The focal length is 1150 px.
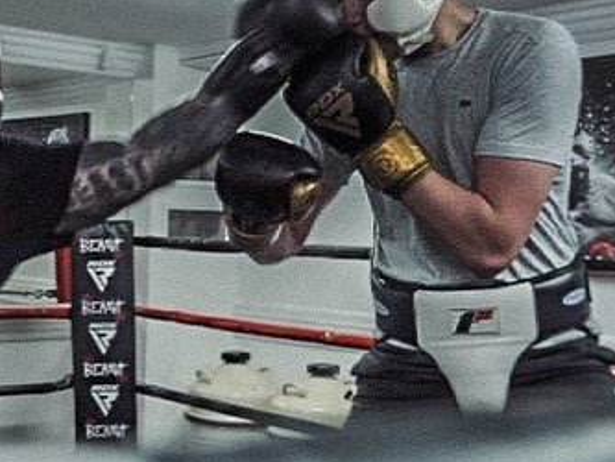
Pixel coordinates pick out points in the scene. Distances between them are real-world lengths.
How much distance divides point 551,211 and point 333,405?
8.41ft

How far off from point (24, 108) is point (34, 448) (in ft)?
26.4

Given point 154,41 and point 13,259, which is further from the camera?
point 154,41

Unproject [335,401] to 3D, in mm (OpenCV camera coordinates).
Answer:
(93, 613, 4197)

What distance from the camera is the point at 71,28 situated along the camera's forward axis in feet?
22.5

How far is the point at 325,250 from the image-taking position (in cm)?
266

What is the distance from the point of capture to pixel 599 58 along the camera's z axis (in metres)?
5.81

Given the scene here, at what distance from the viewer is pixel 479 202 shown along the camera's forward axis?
1.56 metres

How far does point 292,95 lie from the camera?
1.64 m

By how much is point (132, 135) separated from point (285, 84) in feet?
0.79

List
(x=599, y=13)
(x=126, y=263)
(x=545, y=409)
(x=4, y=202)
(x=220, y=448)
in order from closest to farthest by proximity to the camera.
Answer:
(x=220, y=448) < (x=545, y=409) < (x=4, y=202) < (x=126, y=263) < (x=599, y=13)

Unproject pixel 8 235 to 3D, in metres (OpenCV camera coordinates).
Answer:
(-0.43, 0.01, 1.61)

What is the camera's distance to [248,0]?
1705mm

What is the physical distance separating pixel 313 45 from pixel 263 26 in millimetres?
77

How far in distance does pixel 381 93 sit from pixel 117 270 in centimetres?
279

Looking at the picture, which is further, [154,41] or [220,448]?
[154,41]

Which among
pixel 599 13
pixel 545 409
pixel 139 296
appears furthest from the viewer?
pixel 139 296

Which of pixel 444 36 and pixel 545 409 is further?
pixel 444 36

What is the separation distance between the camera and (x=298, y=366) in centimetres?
638

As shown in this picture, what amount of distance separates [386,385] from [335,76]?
456 millimetres

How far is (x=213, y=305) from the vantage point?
24.7ft

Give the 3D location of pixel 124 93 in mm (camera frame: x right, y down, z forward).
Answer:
(-1238, -936, 7689)

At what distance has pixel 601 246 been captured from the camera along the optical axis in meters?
5.63
